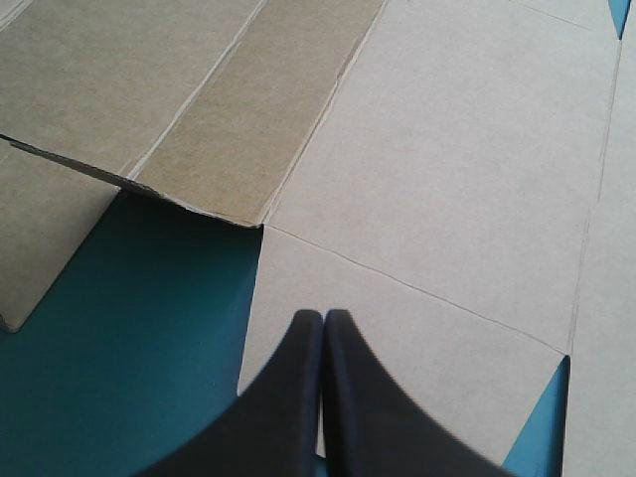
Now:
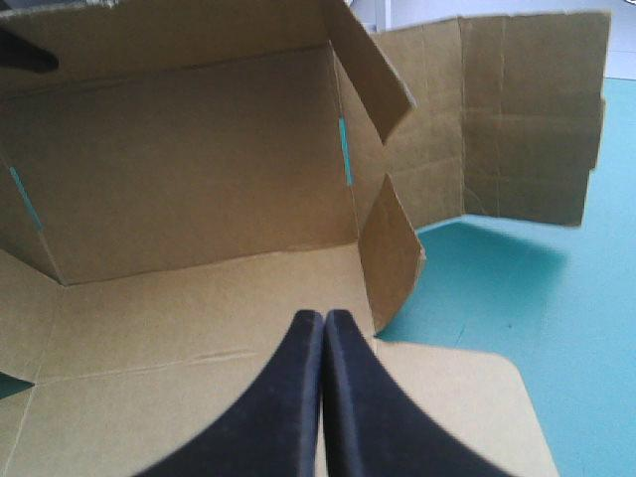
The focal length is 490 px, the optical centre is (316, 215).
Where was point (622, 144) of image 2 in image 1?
out of view
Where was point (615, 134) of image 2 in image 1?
out of view
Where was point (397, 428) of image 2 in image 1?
on the gripper
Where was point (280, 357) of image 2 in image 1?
on the gripper
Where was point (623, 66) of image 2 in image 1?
out of view
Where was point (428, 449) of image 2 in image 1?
on the gripper
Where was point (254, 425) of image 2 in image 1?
on the gripper
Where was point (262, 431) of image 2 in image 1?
on the gripper
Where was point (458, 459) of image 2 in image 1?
on the gripper
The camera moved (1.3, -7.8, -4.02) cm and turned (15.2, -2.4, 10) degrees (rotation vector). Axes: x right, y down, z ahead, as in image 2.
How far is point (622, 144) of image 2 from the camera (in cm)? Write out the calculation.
In image 1: out of view, so can't triangulate
Depth ~ 51.5 cm
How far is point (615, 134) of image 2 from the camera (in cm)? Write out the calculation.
In image 1: out of view, so can't triangulate
Depth ~ 52.8 cm
